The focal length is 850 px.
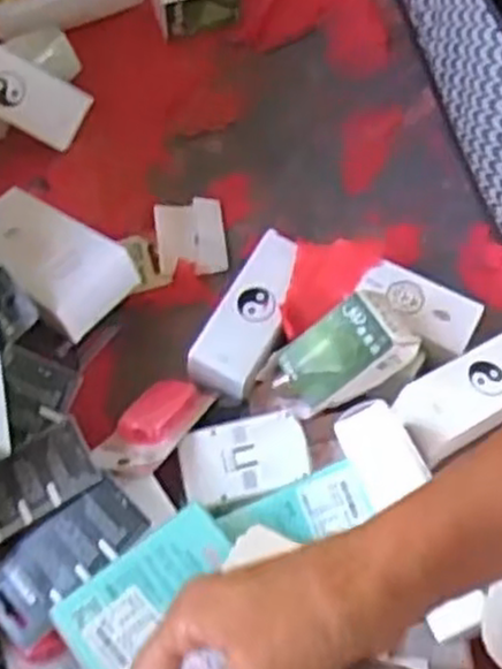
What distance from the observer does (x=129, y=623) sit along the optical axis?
505mm

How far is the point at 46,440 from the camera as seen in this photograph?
58.2 centimetres

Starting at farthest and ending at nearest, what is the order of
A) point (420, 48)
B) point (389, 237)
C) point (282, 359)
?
1. point (420, 48)
2. point (389, 237)
3. point (282, 359)

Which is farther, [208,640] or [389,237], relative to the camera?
[389,237]

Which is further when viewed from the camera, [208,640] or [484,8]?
[484,8]

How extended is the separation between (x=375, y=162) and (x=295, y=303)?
21.5 centimetres

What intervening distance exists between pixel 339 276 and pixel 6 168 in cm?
31.9

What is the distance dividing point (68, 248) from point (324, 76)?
13.31 inches

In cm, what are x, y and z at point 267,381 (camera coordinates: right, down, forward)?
(1.3, 3.6, 65.4)

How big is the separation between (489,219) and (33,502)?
1.498 ft

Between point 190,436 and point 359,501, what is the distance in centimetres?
13.3

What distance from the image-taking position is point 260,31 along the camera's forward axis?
0.838m

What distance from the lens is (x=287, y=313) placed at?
0.663 m

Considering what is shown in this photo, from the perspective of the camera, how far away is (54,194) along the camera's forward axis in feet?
2.491

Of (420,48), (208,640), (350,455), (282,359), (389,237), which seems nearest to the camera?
(208,640)

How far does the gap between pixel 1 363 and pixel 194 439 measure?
144 mm

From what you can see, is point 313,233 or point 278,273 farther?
point 313,233

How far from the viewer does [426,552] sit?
0.327 metres

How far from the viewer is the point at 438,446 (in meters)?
0.618

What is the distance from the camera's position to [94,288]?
2.140 ft

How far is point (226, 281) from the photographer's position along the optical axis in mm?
734

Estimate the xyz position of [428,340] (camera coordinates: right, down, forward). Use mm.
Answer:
(137, 4, 655)

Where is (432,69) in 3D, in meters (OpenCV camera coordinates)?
(0.174, -0.254, 0.804)
